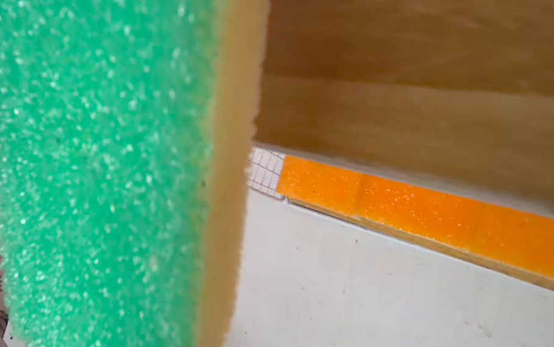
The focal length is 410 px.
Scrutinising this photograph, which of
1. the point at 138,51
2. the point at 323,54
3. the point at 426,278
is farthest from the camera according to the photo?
the point at 426,278

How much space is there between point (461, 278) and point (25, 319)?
0.963ft

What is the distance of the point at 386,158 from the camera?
103 mm

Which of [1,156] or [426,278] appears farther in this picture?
[426,278]

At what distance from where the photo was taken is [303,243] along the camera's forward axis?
0.384m

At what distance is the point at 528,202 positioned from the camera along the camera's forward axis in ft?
0.294

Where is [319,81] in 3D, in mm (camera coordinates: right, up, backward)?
(10, 23, -115)

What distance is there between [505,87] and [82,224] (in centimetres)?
8.9

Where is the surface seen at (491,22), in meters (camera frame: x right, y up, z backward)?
(0.041, 0.029, -0.099)

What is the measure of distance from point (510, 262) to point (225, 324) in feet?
0.802

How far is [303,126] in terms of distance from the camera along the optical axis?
114 mm

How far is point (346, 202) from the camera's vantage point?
33.9cm

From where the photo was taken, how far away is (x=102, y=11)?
6.6 cm

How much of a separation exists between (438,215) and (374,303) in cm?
8.3

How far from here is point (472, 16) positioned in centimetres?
10.0

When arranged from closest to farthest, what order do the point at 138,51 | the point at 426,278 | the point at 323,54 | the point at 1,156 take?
the point at 138,51 < the point at 1,156 < the point at 323,54 < the point at 426,278

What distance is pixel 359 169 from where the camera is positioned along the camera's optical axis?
108mm

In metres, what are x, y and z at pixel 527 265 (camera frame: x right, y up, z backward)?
(0.133, -0.048, -0.286)

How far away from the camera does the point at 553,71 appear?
9.2 centimetres

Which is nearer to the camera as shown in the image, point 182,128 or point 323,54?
point 182,128

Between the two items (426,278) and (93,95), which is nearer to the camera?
(93,95)

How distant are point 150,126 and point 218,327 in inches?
1.68
